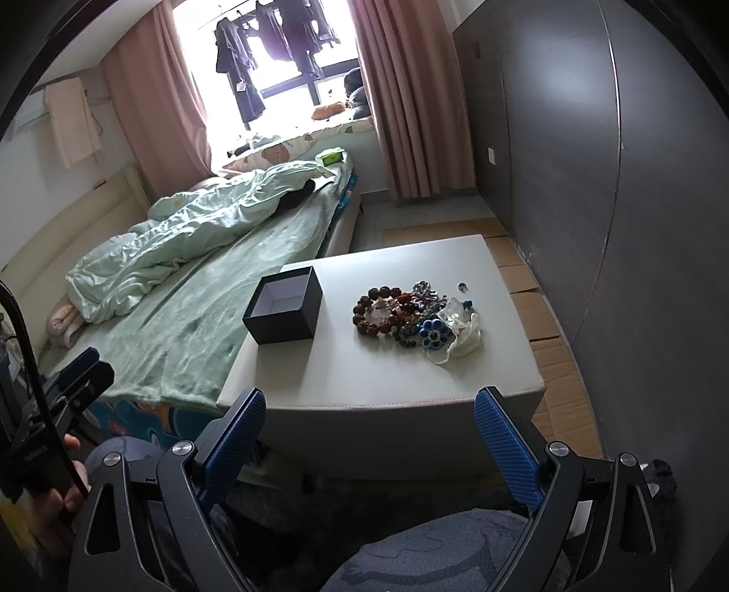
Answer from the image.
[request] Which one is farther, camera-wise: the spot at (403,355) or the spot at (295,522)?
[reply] I'd go with the spot at (295,522).
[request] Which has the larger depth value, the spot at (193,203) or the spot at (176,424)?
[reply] The spot at (193,203) is the more distant one.
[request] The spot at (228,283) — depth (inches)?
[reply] Roughly 24.3 inches from the viewpoint.
